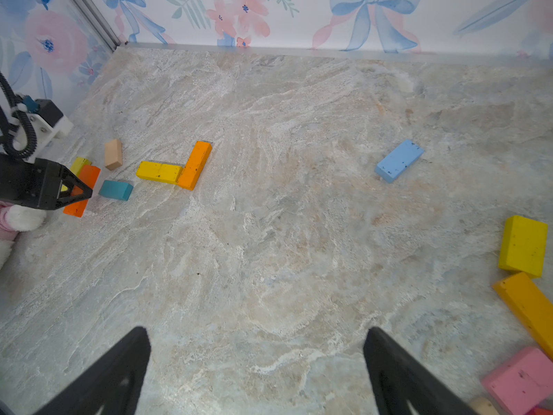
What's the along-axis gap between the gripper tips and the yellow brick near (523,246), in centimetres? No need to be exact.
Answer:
16 centimetres
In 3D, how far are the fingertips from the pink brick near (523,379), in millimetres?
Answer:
307 millimetres
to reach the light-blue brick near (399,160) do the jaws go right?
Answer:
yes
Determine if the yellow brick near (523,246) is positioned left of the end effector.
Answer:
no
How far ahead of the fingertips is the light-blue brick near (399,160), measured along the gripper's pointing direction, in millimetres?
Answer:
267 millimetres
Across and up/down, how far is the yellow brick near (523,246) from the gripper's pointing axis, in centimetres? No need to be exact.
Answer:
right 30 centimetres, down 7 centimetres
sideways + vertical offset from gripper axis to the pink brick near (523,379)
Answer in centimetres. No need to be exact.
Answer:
right 26 centimetres, down 15 centimetres
